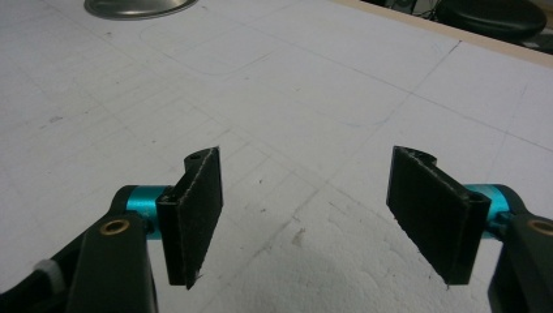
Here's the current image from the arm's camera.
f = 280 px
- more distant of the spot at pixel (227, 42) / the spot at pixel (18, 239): the spot at pixel (227, 42)
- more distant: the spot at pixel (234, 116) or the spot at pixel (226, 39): the spot at pixel (226, 39)
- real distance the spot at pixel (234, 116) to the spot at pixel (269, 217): 0.090 m
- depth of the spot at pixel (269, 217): 0.154 m
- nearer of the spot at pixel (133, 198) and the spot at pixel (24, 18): the spot at pixel (133, 198)
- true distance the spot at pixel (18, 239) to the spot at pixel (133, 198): 0.119 m
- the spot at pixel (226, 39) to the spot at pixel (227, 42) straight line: 0.007 m
